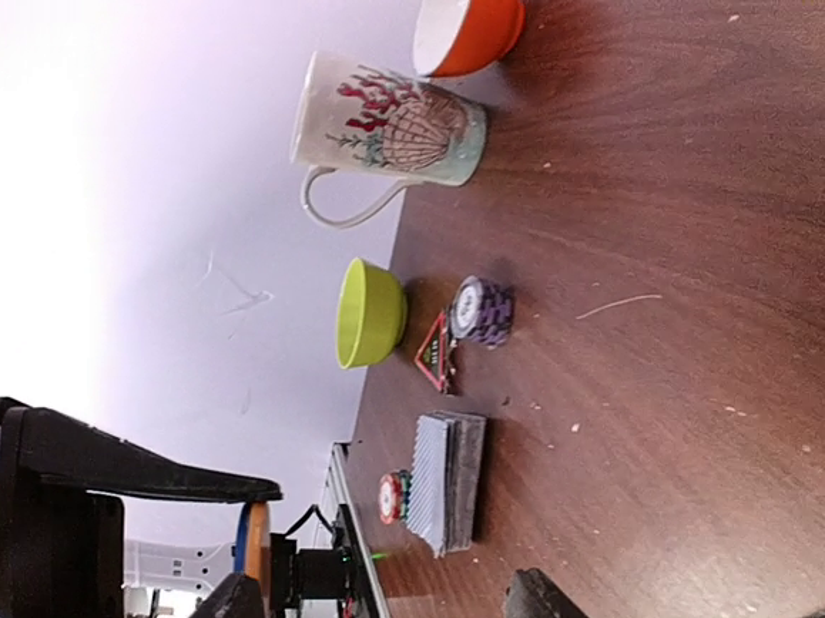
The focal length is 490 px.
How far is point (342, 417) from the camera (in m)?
0.700
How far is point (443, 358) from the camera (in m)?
0.365
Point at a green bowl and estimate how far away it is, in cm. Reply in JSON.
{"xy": [374, 302], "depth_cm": 44.1}
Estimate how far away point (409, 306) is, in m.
0.469
